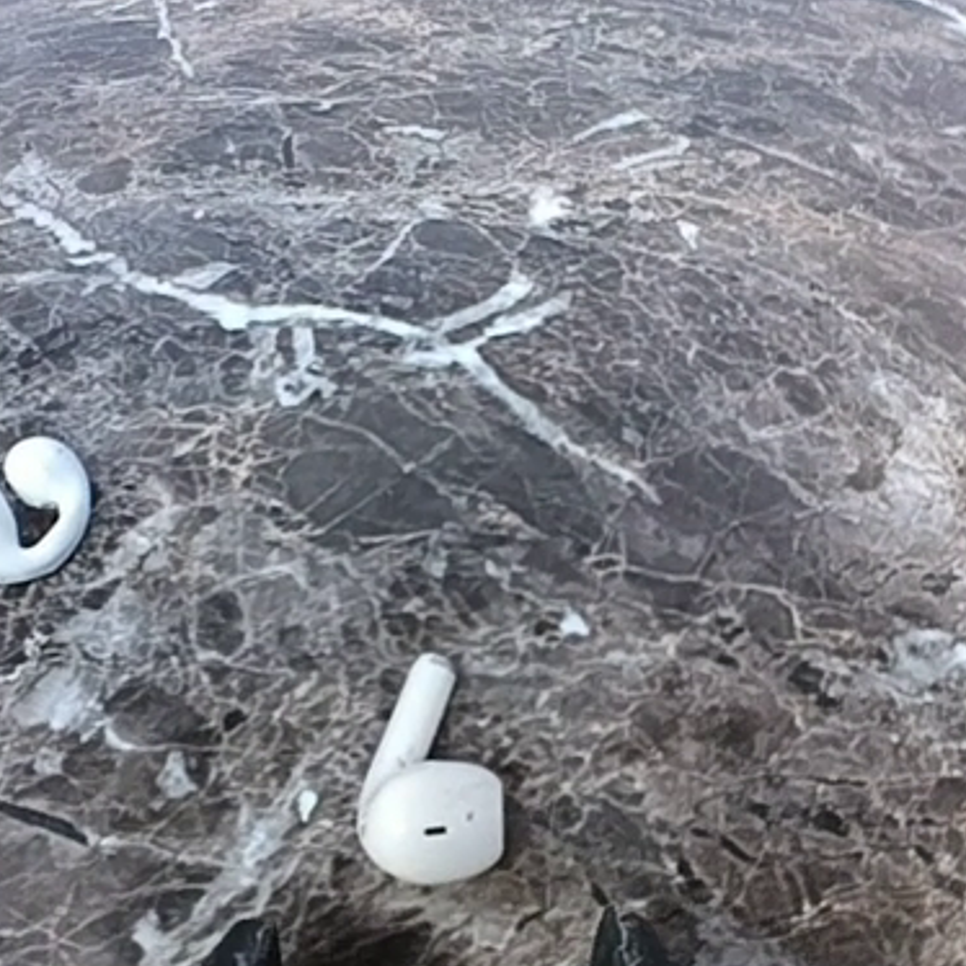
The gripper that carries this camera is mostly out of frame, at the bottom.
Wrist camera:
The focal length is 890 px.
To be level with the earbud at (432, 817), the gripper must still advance 11 mm.
